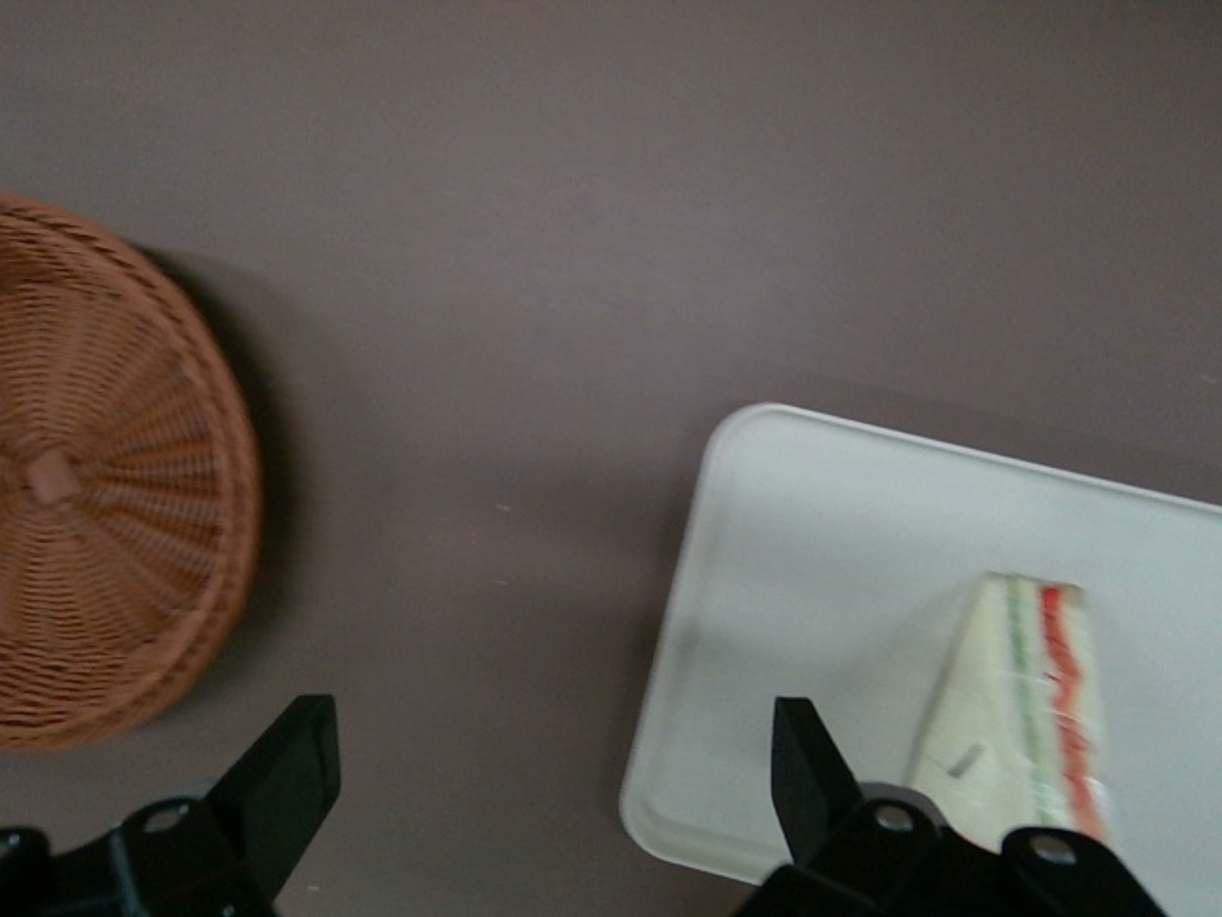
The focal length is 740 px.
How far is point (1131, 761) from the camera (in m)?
0.39
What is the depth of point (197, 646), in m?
0.38
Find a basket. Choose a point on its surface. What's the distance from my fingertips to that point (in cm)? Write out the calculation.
Where the fingertips would meet: pixel (561, 705), depth ≈ 16.3 cm
Basket: pixel (128, 459), depth ≈ 41.6 cm
Forward = object depth - fingertip depth = 41.6 - 16.3 = 25.3 cm
Right of the fingertips ≈ -26.3 cm
Down from the fingertips ≈ -5.7 cm
Distance = √(forward² + right² + down²) = √(25.3² + (-26.3)² + (-5.7)²) = 36.9 cm
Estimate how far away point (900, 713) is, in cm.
40.3
